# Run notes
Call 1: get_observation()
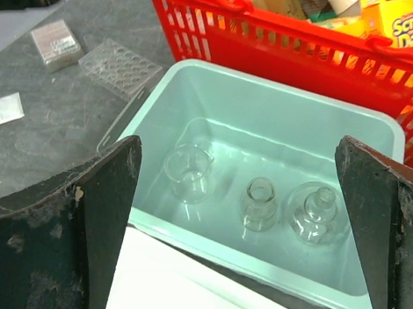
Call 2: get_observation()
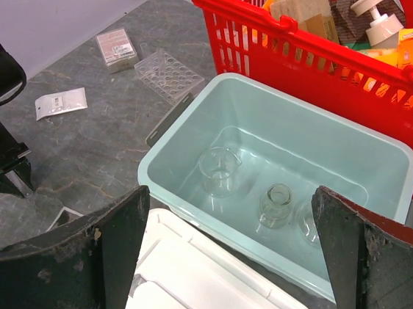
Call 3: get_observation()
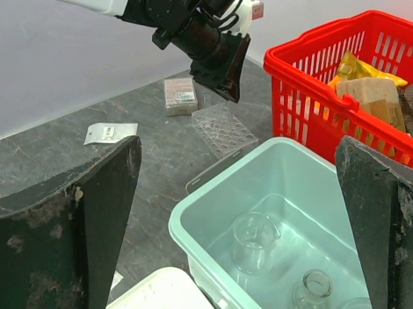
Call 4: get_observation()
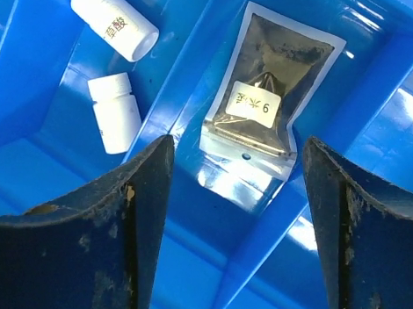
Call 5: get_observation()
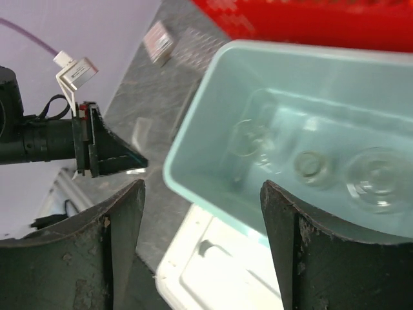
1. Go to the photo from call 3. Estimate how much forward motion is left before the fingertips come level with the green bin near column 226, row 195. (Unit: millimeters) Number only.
107
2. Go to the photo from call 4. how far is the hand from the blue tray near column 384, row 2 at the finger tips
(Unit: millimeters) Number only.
80
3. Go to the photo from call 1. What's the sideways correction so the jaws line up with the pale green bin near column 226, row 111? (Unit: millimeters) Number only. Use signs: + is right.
-17
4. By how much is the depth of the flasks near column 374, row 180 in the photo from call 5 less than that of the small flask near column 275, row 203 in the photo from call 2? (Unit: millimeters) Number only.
104
